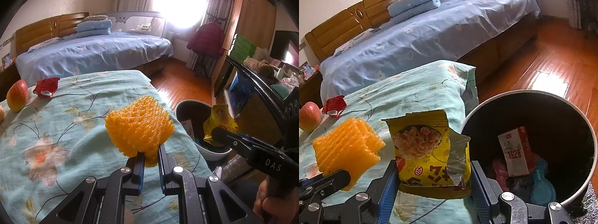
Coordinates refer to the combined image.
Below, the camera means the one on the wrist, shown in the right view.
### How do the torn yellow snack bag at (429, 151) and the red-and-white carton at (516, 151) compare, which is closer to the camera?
torn yellow snack bag

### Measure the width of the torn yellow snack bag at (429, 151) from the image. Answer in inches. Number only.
1.8

